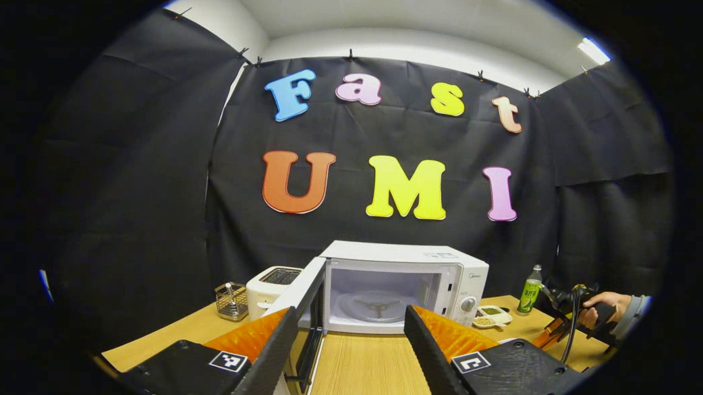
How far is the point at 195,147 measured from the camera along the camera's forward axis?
71.5 cm

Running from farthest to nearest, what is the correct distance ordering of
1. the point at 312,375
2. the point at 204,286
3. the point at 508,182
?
the point at 508,182
the point at 204,286
the point at 312,375

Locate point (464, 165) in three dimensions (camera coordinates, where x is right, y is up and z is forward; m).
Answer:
(0.511, 0.177, 0.880)

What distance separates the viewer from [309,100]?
0.932 meters

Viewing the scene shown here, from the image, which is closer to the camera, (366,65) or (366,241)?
(366,241)

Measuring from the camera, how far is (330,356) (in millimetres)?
333

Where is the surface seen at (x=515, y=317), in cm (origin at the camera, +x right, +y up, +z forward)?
(53.5, -42.6, 44.0)

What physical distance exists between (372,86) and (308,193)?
68.0 cm

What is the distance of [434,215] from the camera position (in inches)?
33.52

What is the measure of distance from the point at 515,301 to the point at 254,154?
130.4 centimetres

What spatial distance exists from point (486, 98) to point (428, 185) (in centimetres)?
72.4

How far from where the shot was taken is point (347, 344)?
38.6 centimetres

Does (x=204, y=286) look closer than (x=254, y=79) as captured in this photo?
Yes

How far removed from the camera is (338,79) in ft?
3.115

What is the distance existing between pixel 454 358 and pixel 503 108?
1.346 meters

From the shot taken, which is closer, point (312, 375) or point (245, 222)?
point (312, 375)

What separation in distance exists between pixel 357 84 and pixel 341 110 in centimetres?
20.3

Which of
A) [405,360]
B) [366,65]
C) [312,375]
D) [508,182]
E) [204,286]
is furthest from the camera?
[366,65]

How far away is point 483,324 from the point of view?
43.5 cm

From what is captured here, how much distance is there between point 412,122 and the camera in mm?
921

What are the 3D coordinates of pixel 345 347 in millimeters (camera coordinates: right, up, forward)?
(-17, -378, 372)

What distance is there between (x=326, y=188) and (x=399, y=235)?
0.370 m

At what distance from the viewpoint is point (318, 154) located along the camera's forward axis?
0.899 m
